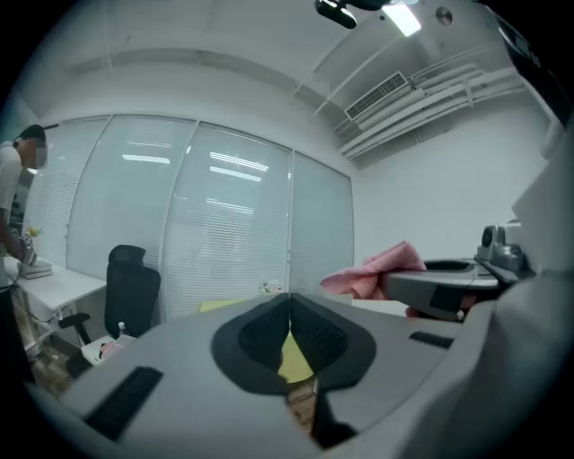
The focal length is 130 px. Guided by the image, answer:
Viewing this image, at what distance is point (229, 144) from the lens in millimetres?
1112

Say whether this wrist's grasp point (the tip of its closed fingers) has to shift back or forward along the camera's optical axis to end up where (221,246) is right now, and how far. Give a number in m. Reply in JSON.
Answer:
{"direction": "forward", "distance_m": 0.895}

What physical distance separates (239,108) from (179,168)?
0.982 meters

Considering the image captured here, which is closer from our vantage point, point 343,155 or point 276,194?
point 276,194

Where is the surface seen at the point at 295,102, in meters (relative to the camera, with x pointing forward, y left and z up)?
(1.695, -0.123, 2.017)

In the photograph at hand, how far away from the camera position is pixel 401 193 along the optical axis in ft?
5.161

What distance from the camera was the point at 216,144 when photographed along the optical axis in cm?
104.8

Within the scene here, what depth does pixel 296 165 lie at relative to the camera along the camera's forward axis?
149.8 cm

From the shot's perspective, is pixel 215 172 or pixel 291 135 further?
pixel 291 135

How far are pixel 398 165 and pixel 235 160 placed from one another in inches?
90.12

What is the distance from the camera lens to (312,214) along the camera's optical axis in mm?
1520

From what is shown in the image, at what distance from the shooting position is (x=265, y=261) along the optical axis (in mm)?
1192

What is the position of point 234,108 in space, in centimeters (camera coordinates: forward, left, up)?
(115.3, 59.2, 133.4)

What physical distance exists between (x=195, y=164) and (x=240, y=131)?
0.589 metres

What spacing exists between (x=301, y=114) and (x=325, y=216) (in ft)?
5.381

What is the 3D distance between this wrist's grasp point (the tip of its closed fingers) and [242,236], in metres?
1.071

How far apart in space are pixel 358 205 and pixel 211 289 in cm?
229.3

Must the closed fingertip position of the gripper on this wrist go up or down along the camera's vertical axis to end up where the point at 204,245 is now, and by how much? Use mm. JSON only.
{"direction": "down", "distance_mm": 75}

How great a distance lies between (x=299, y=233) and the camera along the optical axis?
4.569 ft

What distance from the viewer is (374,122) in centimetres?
154.0

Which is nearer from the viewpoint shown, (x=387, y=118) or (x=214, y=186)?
(x=214, y=186)

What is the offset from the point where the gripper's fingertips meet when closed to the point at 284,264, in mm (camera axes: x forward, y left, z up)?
(1176, 38, -292)

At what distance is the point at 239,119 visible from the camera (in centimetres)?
117.9

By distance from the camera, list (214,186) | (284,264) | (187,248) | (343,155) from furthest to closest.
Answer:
(343,155) → (284,264) → (214,186) → (187,248)

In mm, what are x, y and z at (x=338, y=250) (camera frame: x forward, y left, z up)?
(1672, -655, -285)

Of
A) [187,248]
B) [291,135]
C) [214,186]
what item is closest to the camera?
[187,248]

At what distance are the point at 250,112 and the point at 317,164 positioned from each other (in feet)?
3.436
